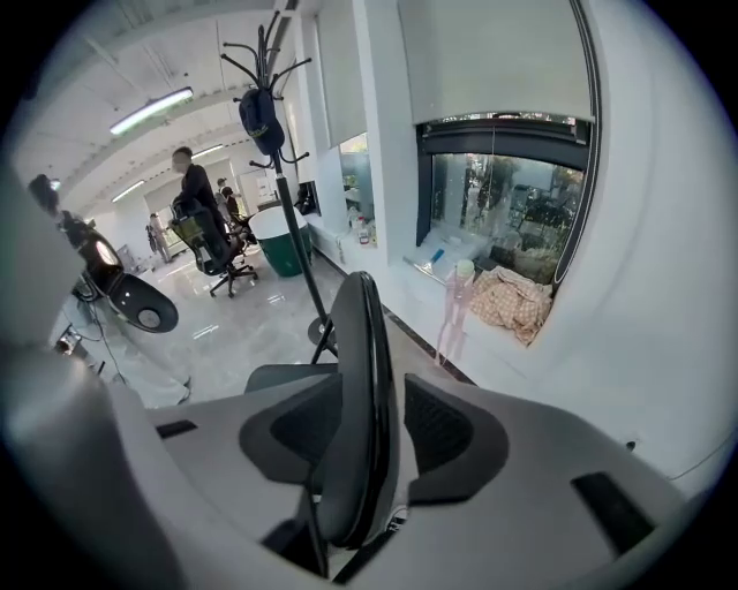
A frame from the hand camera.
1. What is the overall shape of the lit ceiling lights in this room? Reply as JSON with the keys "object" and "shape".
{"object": "ceiling lights", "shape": "long, narrow bars"}
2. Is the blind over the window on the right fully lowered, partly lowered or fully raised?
It is partly lowered, leaving the lower part of the window uncovered.
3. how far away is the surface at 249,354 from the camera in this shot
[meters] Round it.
I'd estimate 1.1 meters.
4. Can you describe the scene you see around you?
I see a bright indoor room with white walls, a shiny pale floor and long ceiling lights, viewed through a round wide-angle lens. A dark stand with a cap hanging on it is near the windows, and a patterned cloth lies on a windowsill to the right. Further back there are several people, an office chair and a large green container, while grey and black gripper parts fill the foreground.
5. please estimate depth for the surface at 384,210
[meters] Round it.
The depth is 0.8 meters.
